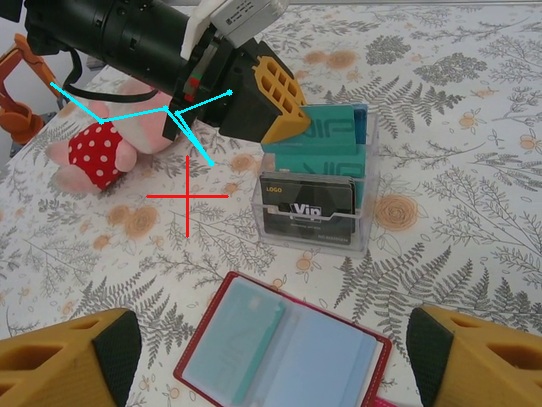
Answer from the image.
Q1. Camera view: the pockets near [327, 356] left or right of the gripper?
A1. The pockets near [327, 356]? right.

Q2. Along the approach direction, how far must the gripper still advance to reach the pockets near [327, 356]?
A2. Estimated 110 millimeters.

